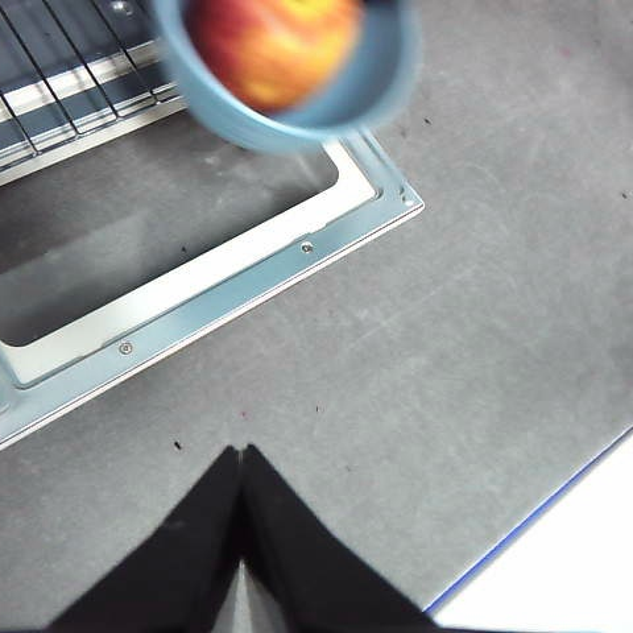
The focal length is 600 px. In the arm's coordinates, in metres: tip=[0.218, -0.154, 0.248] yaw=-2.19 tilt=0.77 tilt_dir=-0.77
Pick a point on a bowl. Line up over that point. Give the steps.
Bowl: pixel (371, 86)
Where the gripper would land: (184, 533)
Error right in the image ≈ 0.076 m
Error up in the image ≈ 0.197 m
Image right, in the arm's axes = (cos(yaw), sin(yaw)) = (cos(-2.19), sin(-2.19)) = (-0.580, -0.814)
Image up, in the arm's axes = (-sin(yaw), cos(yaw)) = (0.814, -0.580)
Move = error right · image right + error up · image up = 0.076 · (-0.580, -0.814) + 0.197 · (0.814, -0.580) = (0.116, -0.176) m
New position = tip + move = (0.218, -0.154) + (0.116, -0.176) = (0.334, -0.330) m
Distance to move = √(0.116² + (-0.176)²) = 0.211 m
Lined up to begin with (within 0.02 m)? 0.211 ≥ 0.02, so no
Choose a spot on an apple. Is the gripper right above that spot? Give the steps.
Apple: pixel (274, 52)
Where the gripper would land: (184, 533)
Error right in the image ≈ 0.026 m
Error up in the image ≈ 0.195 m
Image right, in the arm's axes = (cos(yaw), sin(yaw)) = (cos(-2.19), sin(-2.19)) = (-0.580, -0.814)
Image up, in the arm's axes = (-sin(yaw), cos(yaw)) = (0.814, -0.580)
Move = error right · image right + error up · image up = 0.026 · (-0.580, -0.814) + 0.195 · (0.814, -0.580) = (0.144, -0.134) m
New position = tip + move = (0.218, -0.154) + (0.144, -0.134) = (0.362, -0.288) m
Distance to move = √(0.144² + (-0.134)²) = 0.197 m
Lined up (within 0.02 m)? 0.197 ≥ 0.02, so no
